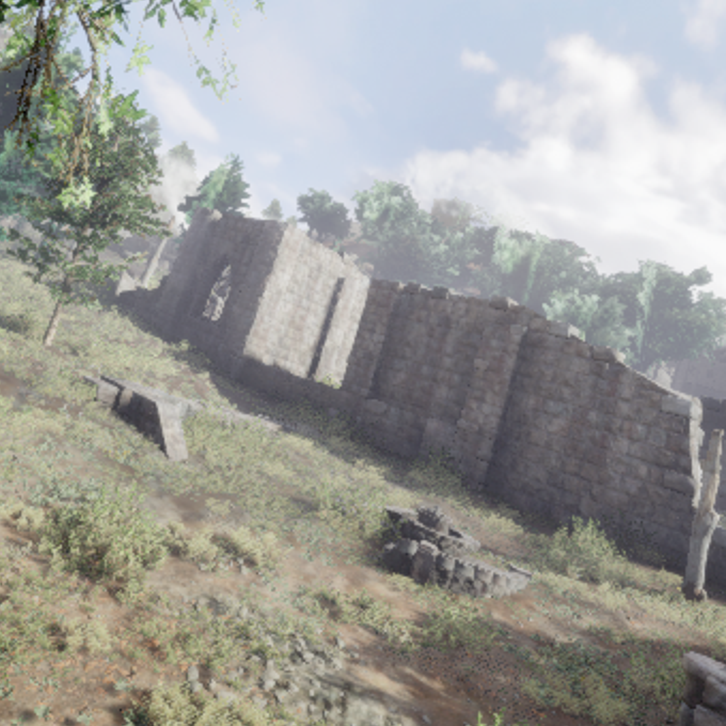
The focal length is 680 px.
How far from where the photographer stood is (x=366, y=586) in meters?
13.0

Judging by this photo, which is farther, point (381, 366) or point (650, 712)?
point (381, 366)

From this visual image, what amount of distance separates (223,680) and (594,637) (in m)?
7.39

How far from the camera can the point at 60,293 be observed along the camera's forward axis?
2004cm

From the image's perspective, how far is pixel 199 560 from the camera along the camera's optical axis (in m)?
11.7

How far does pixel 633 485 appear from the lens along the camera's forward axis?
20.0 metres

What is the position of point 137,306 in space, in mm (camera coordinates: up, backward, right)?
(2846, -32332, -11063)

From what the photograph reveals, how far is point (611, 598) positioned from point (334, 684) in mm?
7663

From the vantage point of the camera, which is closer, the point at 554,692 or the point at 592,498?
the point at 554,692

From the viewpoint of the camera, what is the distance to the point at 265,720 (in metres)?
8.08

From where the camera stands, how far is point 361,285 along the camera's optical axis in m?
34.4

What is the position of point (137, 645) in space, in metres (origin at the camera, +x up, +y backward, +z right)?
(-3.37, -8.85, -2.81)

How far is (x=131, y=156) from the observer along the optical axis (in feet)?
67.0

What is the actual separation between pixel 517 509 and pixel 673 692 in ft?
35.2

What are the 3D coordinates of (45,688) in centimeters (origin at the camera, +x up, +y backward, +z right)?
(-331, -750, -335)

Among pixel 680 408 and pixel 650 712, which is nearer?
pixel 650 712

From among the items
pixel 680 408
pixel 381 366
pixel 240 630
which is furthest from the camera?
pixel 381 366

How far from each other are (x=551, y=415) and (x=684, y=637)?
8.06m

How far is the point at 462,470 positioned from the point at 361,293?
46.8ft

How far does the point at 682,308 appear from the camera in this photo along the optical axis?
6101cm

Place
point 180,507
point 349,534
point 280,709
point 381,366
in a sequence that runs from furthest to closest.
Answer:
point 381,366, point 349,534, point 180,507, point 280,709

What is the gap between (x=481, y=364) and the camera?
22.6m

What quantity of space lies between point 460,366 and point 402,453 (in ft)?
11.5
